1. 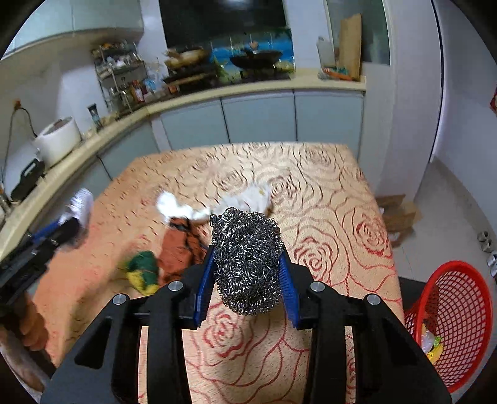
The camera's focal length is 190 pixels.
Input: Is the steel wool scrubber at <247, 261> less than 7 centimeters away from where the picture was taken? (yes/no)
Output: No.
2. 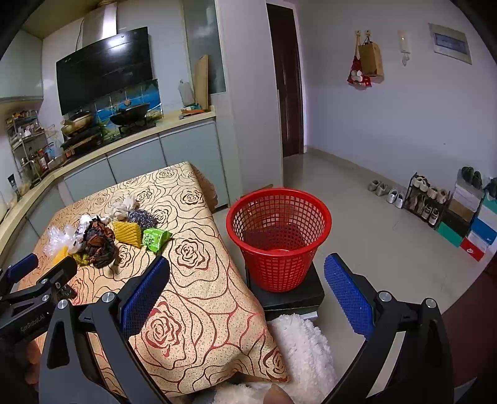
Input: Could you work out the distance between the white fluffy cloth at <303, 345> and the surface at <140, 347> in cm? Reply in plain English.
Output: Between the white fluffy cloth at <303, 345> and the surface at <140, 347>, the distance is 24.8 centimeters.
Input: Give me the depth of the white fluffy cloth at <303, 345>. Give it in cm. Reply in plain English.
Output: The white fluffy cloth at <303, 345> sits 24.3 centimeters from the camera.
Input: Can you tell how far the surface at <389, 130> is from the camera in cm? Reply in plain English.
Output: In this image, the depth of the surface at <389, 130> is roughly 132.0 centimeters.
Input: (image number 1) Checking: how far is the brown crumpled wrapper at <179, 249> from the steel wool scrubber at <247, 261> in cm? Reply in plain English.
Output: The brown crumpled wrapper at <179, 249> and the steel wool scrubber at <247, 261> are 12.0 centimeters apart.
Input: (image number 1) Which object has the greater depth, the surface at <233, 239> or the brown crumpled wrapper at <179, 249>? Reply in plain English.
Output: Of the surface at <233, 239> and the brown crumpled wrapper at <179, 249>, the one farther from the camera is the brown crumpled wrapper at <179, 249>.
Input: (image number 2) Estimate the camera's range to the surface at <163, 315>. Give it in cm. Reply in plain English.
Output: From the lens, the surface at <163, 315> is about 20.9 centimeters away.
